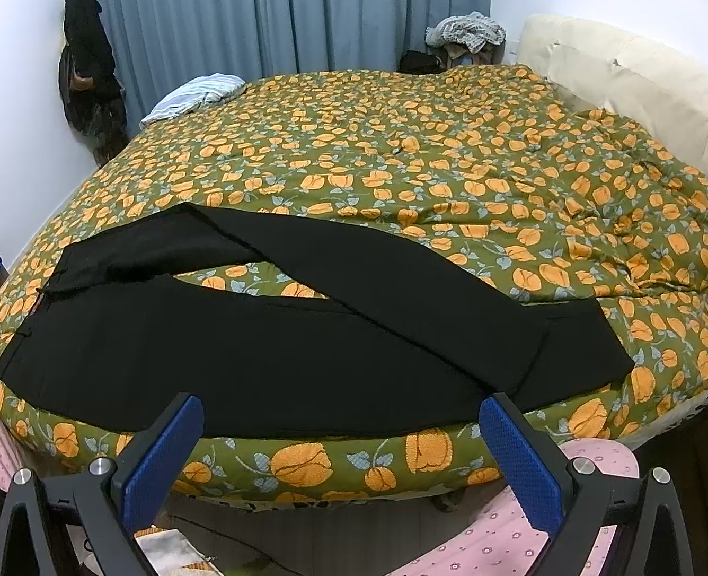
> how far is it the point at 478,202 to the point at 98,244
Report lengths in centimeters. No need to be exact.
76 centimeters
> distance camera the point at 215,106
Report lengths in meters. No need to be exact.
1.21 meters
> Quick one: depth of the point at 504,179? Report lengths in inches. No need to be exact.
25 inches
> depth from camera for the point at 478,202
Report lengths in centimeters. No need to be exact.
58 centimeters
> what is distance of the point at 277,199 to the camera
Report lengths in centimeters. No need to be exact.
58 centimeters
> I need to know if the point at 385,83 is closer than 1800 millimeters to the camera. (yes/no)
yes
